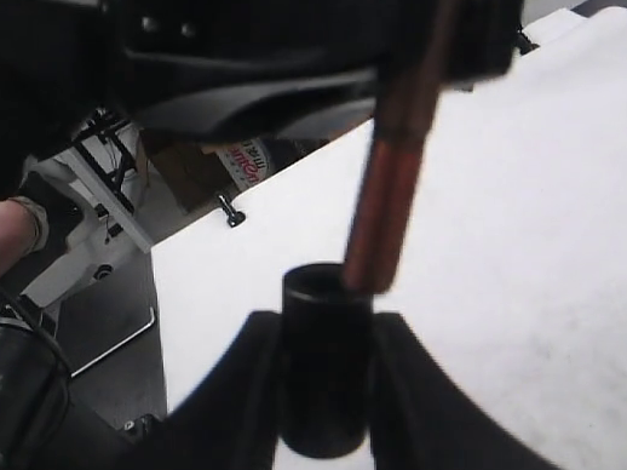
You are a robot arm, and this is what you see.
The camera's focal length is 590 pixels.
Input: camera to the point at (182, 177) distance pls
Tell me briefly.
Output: 221.0 cm or so.
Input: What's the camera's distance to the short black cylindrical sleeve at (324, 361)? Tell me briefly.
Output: About 10.7 cm from the camera.
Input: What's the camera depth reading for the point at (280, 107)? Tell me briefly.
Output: 10.7 cm or so.
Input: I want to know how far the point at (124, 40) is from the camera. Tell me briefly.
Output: Roughly 12.1 cm.
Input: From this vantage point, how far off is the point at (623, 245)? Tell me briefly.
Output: Around 43.8 cm.
